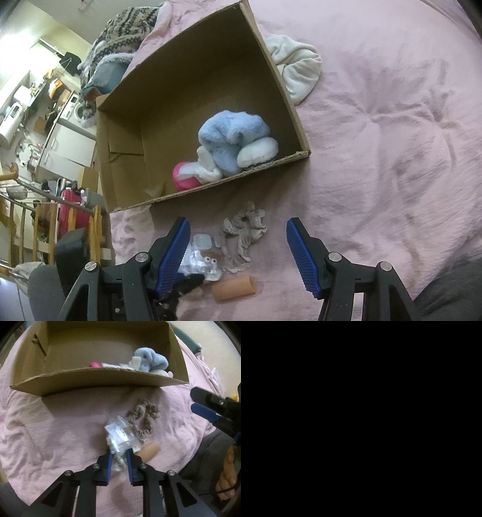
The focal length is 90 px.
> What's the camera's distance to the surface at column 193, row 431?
approximately 20.6 cm
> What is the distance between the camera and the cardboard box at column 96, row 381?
approximately 11.7 cm
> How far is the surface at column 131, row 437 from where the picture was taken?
approximately 12.4 cm
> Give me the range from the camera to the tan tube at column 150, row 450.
approximately 14.5 cm
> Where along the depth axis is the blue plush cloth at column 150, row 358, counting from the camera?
approximately 12.9 cm
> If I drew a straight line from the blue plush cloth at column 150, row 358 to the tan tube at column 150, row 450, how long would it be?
approximately 16.1 cm
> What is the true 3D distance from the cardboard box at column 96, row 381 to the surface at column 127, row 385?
approximately 7.5 cm
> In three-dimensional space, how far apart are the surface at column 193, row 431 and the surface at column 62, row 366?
approximately 35.9 cm
